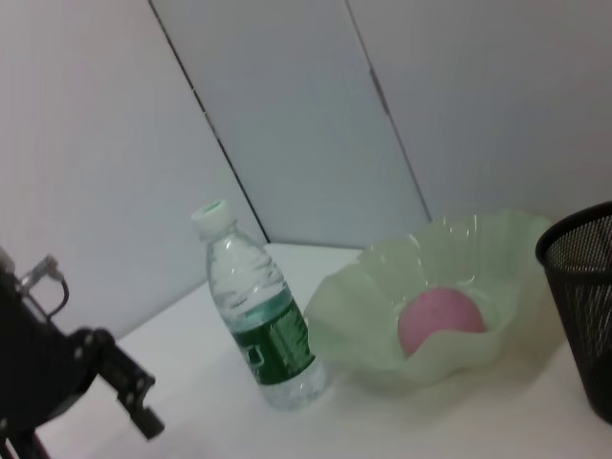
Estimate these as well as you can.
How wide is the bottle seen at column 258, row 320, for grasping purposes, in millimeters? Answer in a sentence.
Measured across, the bottle seen at column 258, row 320 comes to 58 mm.

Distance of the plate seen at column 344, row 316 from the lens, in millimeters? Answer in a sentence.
Along the camera's viewing axis, the plate seen at column 344, row 316 is 515 mm out.

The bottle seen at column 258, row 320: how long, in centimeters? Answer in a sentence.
Judging from the image, the bottle seen at column 258, row 320 is about 17.9 cm long.

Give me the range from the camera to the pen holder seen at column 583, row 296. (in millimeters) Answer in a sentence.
The pen holder seen at column 583, row 296 is at a depth of 295 mm.

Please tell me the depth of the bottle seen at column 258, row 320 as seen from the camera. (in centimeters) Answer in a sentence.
The bottle seen at column 258, row 320 has a depth from the camera of 45.2 cm.

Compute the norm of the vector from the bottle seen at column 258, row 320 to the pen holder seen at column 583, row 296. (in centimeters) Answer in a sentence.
From the bottle seen at column 258, row 320 to the pen holder seen at column 583, row 296 it is 24.1 cm.

